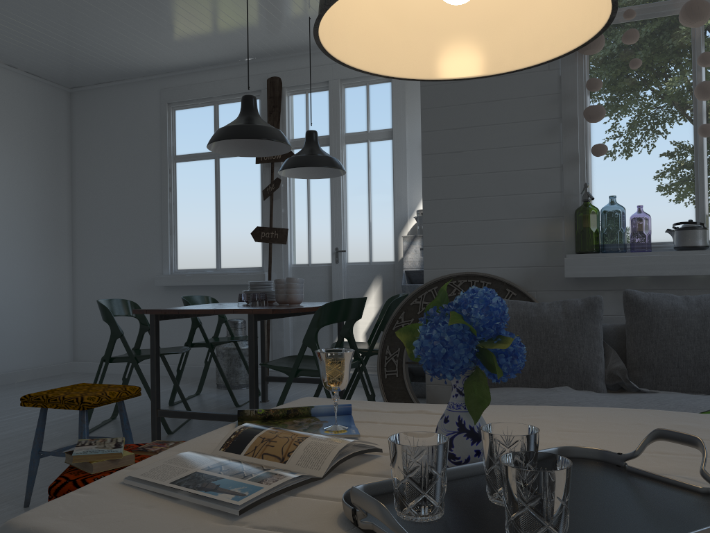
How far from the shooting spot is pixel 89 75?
7522 mm

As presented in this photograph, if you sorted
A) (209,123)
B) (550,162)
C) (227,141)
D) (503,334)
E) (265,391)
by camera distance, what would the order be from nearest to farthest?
1. (503,334)
2. (550,162)
3. (227,141)
4. (265,391)
5. (209,123)

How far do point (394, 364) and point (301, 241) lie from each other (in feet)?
10.8

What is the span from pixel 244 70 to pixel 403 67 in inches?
238

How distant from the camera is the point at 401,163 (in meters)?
6.45

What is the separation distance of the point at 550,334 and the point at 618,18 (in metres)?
1.98

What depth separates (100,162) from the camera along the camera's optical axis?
25.7 feet

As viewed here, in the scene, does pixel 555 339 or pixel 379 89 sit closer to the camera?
pixel 555 339

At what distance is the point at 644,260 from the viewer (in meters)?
3.38

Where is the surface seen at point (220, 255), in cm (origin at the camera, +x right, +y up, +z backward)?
(-160, 27, -729)

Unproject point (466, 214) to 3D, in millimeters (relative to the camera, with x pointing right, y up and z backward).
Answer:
(707, 397, -3881)

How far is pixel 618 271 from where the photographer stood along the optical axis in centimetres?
343

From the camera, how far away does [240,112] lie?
4698 mm

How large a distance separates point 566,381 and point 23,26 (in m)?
6.07

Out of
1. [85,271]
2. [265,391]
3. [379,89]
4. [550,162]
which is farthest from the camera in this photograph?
[85,271]

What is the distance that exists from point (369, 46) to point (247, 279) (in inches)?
220

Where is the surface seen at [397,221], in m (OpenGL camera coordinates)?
(0.45, 0.59, -6.46)

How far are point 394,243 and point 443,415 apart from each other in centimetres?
539

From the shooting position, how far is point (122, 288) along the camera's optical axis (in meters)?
7.71

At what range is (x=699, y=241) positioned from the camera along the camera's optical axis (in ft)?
10.9

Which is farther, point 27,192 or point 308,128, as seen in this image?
point 27,192

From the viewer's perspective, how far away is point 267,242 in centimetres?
677

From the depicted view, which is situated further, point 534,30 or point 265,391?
point 265,391
